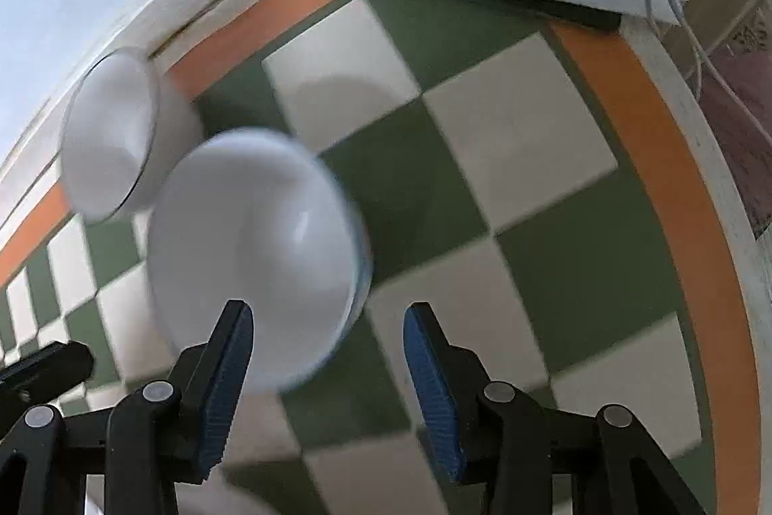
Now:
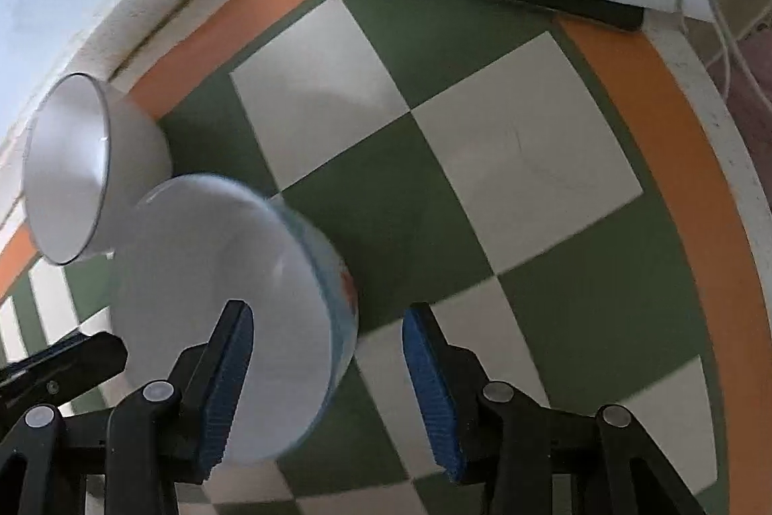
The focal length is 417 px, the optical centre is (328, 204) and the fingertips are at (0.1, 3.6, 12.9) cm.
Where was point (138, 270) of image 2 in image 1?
[172, 229]
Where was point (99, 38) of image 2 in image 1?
[140, 24]
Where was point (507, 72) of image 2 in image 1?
[504, 65]
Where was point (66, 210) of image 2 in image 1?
[102, 172]
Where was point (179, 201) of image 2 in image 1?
[214, 168]
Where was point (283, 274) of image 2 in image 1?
[305, 233]
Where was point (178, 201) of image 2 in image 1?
[213, 168]
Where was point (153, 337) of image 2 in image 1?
[184, 292]
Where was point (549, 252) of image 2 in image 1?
[540, 215]
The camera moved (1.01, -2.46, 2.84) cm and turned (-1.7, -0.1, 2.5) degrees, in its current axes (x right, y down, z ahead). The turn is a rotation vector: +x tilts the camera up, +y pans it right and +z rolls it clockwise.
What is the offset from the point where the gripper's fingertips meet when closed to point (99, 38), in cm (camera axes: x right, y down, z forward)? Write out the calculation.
In image 1: (140, 24)
Lens distortion: too large to triangulate
Depth by eye ≈ 24.0 cm
Right of the camera ≈ -15.9 cm
Down from the camera ≈ -11.5 cm
Offset = (right, down, depth) − fingertips = (-15.9, -11.5, 24.0) − (0.1, 3.6, 12.9) = (-16.0, -15.1, 11.1) cm
Would closing now pinch that exact spot? no
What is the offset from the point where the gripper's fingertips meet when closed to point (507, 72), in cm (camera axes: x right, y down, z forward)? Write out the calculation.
In image 1: (504, 65)
Lens distortion: too large to triangulate
Depth by eye ≈ 16.3 cm
Right of the camera ≈ 7.8 cm
Down from the camera ≈ -5.7 cm
Offset = (right, down, depth) − fingertips = (7.8, -5.7, 16.3) − (0.1, 3.6, 12.9) = (7.7, -9.3, 3.4) cm
Would closing now pinch that exact spot? no
